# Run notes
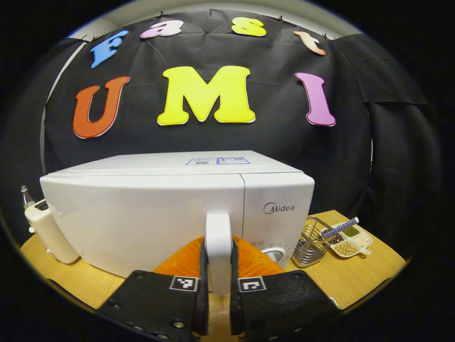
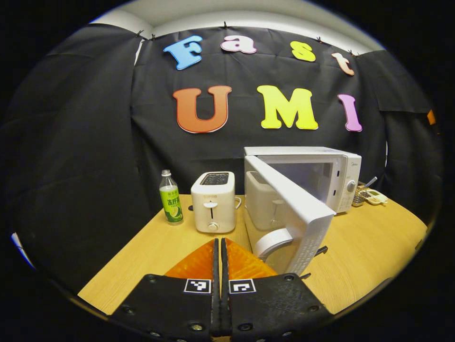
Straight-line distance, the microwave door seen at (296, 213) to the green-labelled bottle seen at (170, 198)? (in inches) 15.5 inches
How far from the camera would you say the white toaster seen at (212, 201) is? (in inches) 15.0 inches
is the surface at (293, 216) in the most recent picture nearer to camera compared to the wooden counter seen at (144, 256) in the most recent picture Yep
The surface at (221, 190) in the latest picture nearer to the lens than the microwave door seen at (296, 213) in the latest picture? Nope
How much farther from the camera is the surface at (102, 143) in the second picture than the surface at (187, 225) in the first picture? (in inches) 15.8 inches
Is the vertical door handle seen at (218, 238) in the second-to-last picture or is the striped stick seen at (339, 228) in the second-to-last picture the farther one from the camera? The striped stick
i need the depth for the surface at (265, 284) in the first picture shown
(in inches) 2.2 inches
